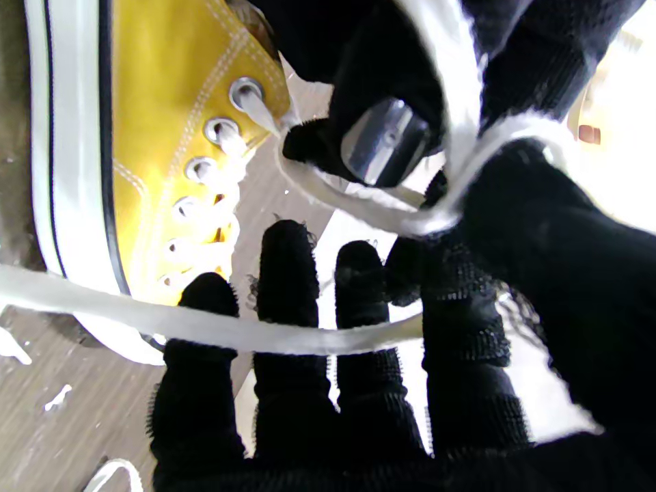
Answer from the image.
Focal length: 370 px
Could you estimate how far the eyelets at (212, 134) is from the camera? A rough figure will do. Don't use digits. One hundred thirty-three millimetres.
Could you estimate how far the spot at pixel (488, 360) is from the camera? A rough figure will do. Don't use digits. One hundred five millimetres.
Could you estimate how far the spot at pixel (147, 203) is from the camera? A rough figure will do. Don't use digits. One hundred forty-three millimetres.
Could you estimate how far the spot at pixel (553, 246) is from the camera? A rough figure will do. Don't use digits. Sixty-two millimetres.
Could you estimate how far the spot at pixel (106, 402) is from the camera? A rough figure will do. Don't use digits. Two hundred thirty-nine millimetres.
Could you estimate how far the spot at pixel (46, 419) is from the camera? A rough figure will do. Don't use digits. One hundred ninety-two millimetres.
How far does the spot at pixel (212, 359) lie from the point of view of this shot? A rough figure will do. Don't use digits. One hundred thirteen millimetres.
